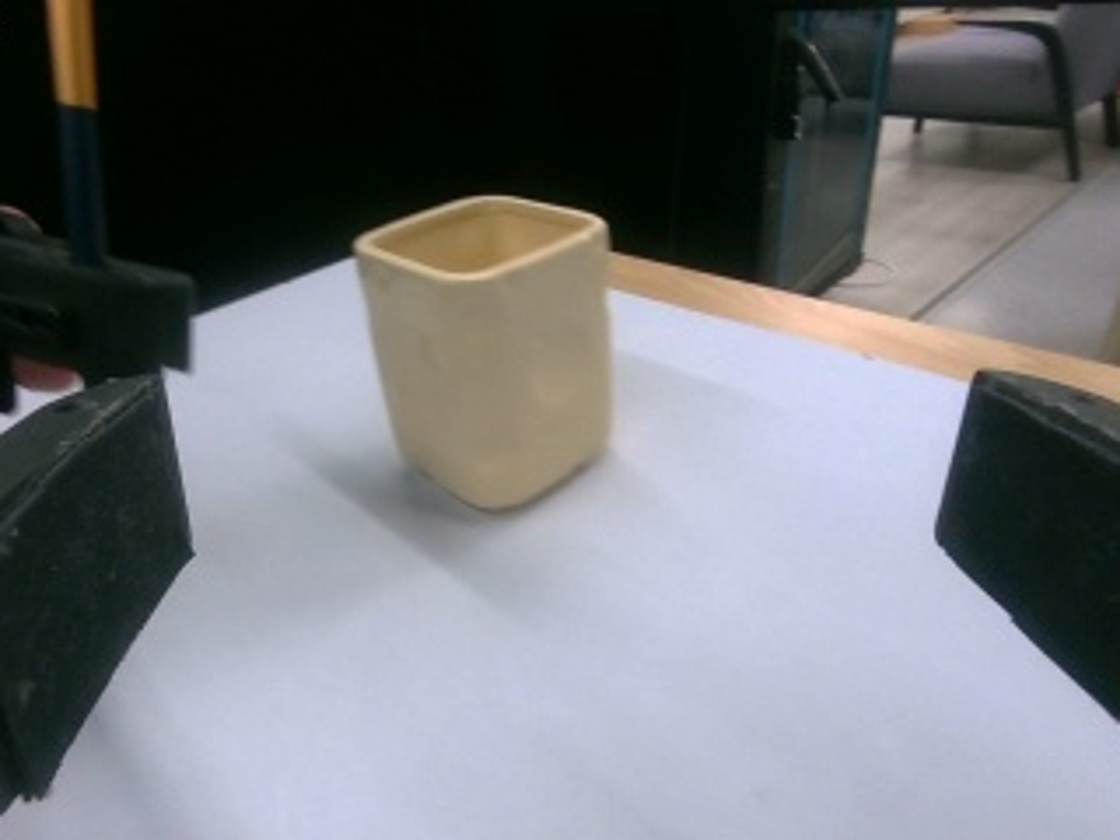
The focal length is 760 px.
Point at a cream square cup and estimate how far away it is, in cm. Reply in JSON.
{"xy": [509, 369], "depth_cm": 28.9}
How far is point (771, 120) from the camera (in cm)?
145.6
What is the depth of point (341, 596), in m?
0.296
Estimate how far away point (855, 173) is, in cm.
190.6
